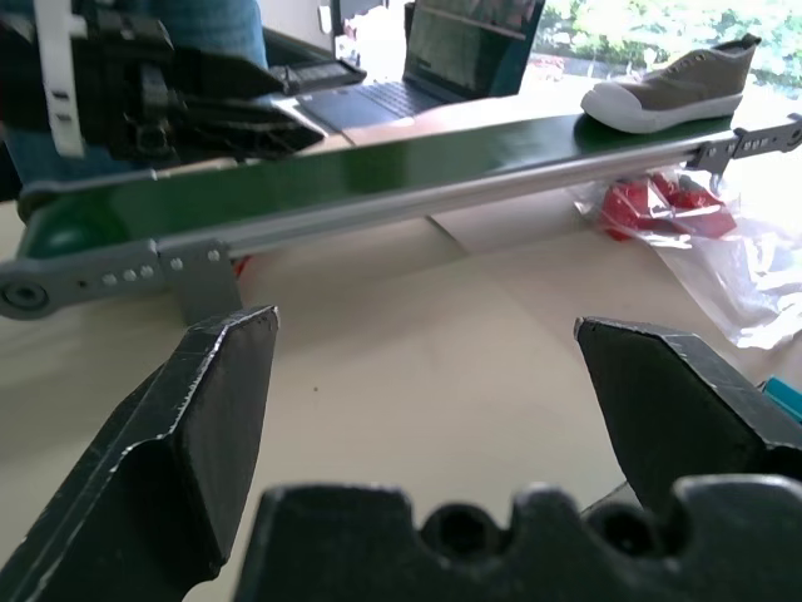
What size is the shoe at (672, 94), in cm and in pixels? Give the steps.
Actual size: about 14.4 cm
Endpoints: (596, 118), (747, 72)
Size in the image = sqrt((747 - 596)^2 + (118 - 72)^2) = 158 px
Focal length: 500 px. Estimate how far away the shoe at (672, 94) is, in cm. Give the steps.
Distance = focal length * actual size / size in the image = 500 * 14.4 / 158 = 45.6 cm
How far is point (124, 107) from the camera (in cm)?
26.8
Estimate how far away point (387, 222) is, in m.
0.342
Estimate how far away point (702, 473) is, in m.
0.066
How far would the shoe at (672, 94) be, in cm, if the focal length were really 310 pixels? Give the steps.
Distance = focal length * actual size / size in the image = 310 * 14.4 / 158 = 28.3 cm
